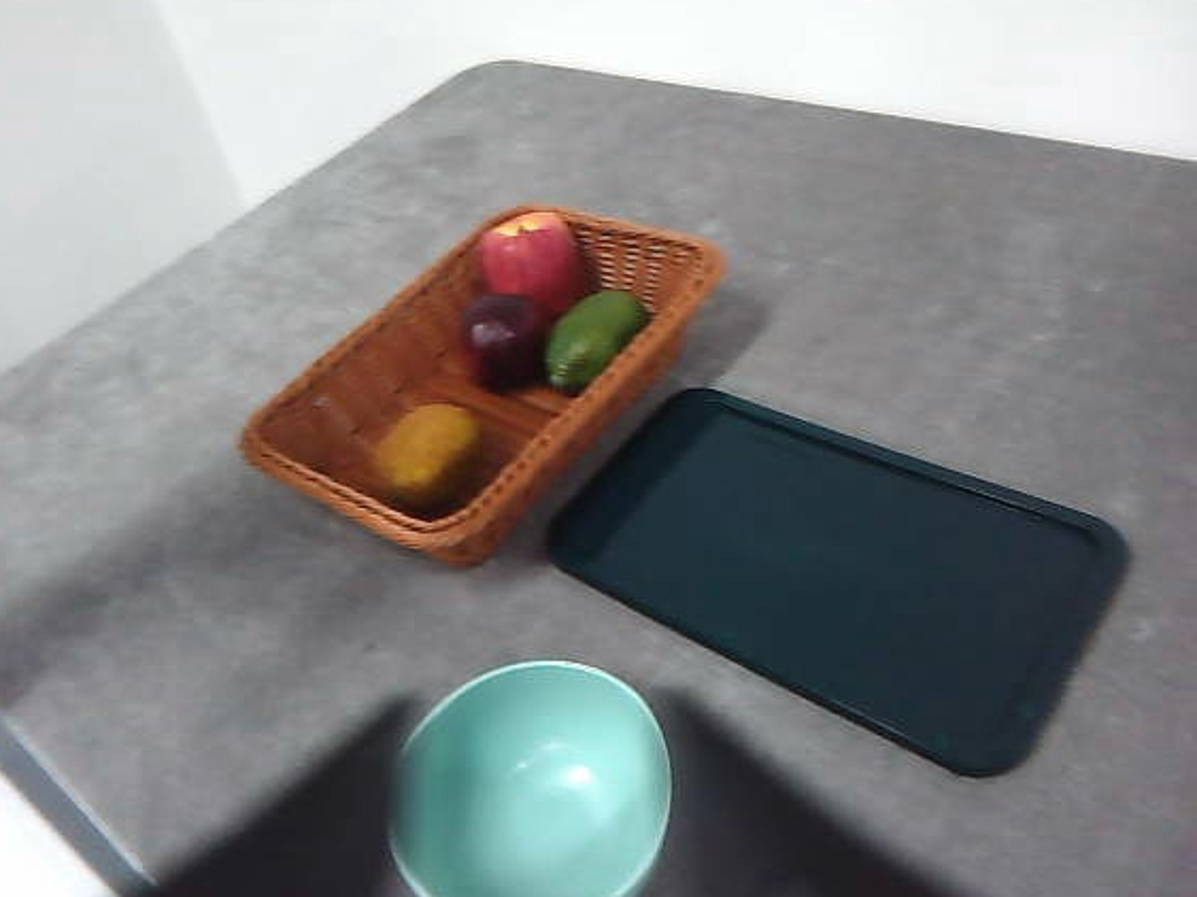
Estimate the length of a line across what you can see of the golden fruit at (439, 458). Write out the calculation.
Actual span ~ 6.0 cm
Opposite edges: (375, 458), (479, 458)
Apparent span = 479 - 375 = 104 px
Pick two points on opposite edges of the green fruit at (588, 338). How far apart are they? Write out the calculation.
Actual span ~ 7.6 cm
Opposite edges: (546, 381), (632, 295)
Apparent span = sqrt((632 - 546)**2 + (381 - 295)**2) = 122 px
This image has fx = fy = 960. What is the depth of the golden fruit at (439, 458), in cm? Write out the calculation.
Distance from the camera = focal length * actual span / apparent span = 960 * 6.0 / 104 = 55.4 cm
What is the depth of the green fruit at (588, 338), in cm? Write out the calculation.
Distance from the camera = focal length * actual span / apparent span = 960 * 7.6 / 122 = 59.8 cm
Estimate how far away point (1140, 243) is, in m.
0.632
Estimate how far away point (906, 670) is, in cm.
45.3
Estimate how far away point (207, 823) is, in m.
0.473
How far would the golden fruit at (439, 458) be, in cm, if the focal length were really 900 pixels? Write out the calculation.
Distance from the camera = focal length * actual span / apparent span = 900 * 6.0 / 104 = 51.9 cm
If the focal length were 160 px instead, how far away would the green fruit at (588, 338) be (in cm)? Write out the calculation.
Distance from the camera = focal length * actual span / apparent span = 160 * 7.6 / 122 = 10.0 cm
